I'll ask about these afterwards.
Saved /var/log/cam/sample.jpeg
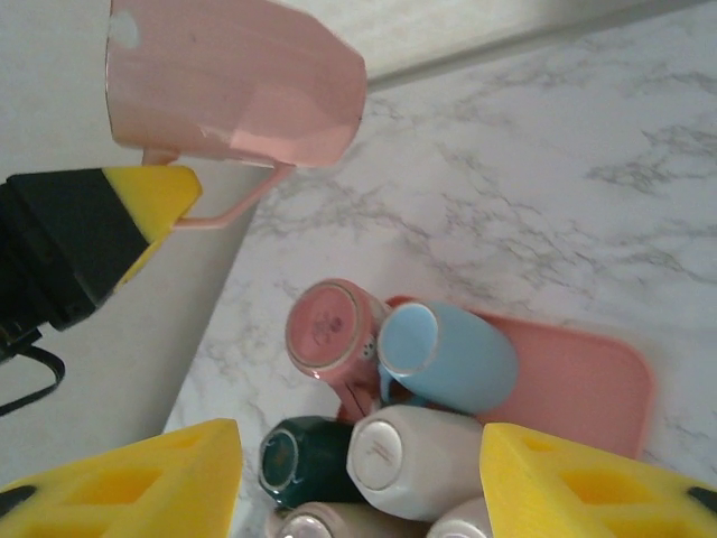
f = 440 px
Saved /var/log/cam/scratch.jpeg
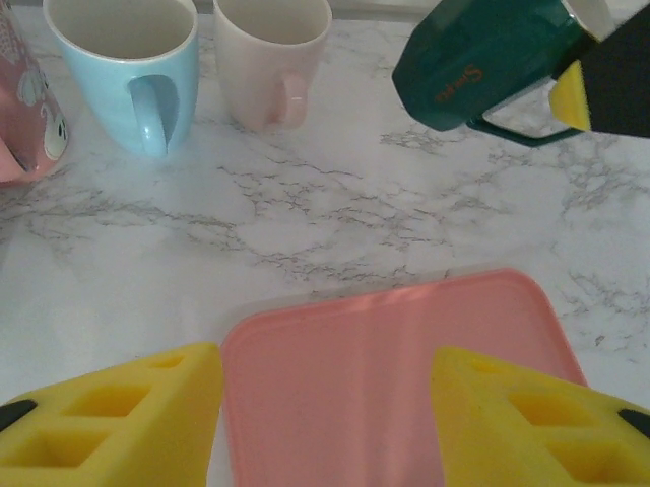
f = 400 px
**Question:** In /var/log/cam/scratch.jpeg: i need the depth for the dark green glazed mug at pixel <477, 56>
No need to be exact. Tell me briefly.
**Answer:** 9 inches from the camera.

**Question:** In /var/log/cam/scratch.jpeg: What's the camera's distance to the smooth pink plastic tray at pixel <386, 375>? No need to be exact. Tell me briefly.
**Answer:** It's about 11 inches away.

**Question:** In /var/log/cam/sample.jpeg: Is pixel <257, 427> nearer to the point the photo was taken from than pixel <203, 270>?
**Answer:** Yes

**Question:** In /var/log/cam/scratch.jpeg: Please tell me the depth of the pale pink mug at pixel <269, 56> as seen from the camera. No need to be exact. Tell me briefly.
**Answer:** That's 10 inches.

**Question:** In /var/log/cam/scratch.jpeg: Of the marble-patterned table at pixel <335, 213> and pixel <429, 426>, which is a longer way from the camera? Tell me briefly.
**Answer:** The marble-patterned table at pixel <335, 213> sits farther back.

